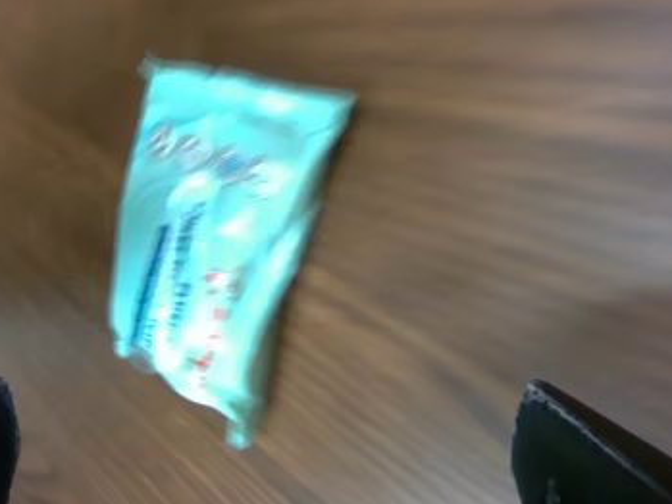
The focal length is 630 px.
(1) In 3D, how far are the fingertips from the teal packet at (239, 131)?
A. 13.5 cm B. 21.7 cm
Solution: A
